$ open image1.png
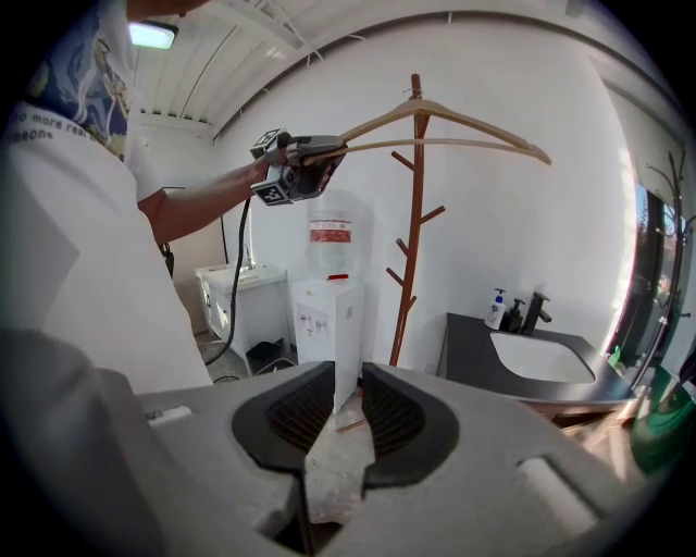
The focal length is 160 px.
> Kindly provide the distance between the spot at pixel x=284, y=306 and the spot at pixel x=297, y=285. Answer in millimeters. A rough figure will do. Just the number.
631
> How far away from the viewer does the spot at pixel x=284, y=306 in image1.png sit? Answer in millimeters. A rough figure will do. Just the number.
1364
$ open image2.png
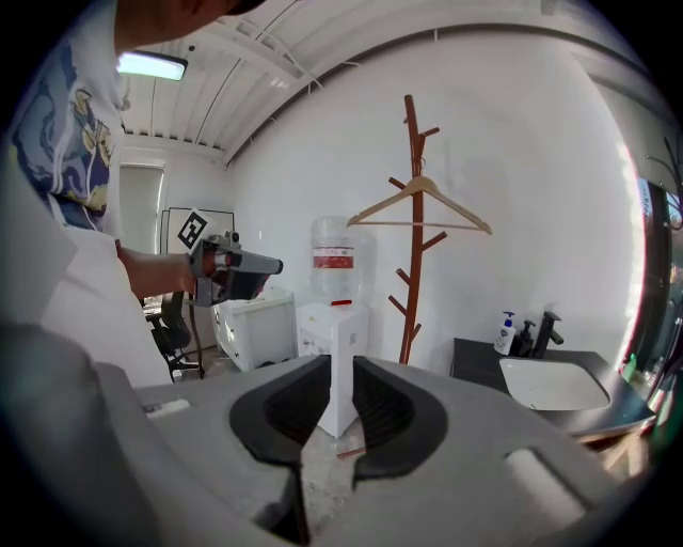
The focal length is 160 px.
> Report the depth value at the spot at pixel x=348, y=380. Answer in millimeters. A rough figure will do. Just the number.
798
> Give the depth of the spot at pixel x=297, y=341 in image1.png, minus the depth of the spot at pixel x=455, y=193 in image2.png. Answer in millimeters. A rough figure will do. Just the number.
344
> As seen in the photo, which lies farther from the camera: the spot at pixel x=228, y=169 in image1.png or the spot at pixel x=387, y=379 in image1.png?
spot at pixel x=228, y=169 in image1.png
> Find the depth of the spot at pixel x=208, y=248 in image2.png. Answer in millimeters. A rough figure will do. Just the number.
211
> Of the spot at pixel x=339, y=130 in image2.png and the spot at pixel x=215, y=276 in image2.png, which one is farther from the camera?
spot at pixel x=339, y=130 in image2.png
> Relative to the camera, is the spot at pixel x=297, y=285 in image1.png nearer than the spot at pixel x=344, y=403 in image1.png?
yes
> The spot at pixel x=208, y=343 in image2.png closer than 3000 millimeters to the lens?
yes
